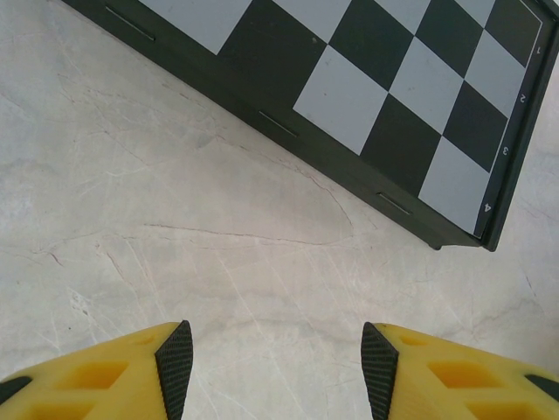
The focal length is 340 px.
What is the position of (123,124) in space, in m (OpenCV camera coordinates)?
(-0.074, -0.043, 0.168)

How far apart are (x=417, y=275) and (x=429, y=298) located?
1.8 centimetres

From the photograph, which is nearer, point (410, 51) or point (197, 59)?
point (197, 59)

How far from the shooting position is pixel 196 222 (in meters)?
0.18

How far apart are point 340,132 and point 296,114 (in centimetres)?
2.3

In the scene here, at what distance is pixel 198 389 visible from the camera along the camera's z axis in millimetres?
169

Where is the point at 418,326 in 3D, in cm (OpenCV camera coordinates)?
(9.3, 7.4, 21.9)

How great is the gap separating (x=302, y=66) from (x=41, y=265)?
0.488ft

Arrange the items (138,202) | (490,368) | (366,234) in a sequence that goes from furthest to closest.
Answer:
1. (366,234)
2. (138,202)
3. (490,368)

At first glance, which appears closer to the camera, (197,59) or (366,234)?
(197,59)

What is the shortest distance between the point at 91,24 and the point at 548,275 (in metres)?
0.35

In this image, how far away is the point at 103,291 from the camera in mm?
159

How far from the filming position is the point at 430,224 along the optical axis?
0.20 meters

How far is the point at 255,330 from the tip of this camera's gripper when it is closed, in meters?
0.09

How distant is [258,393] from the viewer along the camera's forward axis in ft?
0.59

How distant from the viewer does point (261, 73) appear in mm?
152

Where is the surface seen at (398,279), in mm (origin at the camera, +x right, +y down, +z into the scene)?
(79, 43, 217)

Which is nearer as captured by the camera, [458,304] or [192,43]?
[192,43]

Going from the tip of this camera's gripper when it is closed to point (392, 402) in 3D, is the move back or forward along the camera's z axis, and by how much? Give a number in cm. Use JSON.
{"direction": "back", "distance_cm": 2.1}

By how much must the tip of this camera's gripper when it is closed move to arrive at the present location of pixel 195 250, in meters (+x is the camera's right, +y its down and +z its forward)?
(-0.041, -0.015, 0.082)

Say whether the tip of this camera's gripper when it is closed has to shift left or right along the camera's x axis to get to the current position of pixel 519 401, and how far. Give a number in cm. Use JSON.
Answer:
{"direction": "right", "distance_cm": 3.9}

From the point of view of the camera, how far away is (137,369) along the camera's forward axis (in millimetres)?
65

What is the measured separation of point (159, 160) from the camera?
0.567 ft

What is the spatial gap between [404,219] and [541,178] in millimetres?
158

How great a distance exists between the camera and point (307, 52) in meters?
0.16

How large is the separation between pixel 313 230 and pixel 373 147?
0.191 feet

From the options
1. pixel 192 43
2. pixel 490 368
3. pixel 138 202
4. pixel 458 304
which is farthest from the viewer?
pixel 458 304
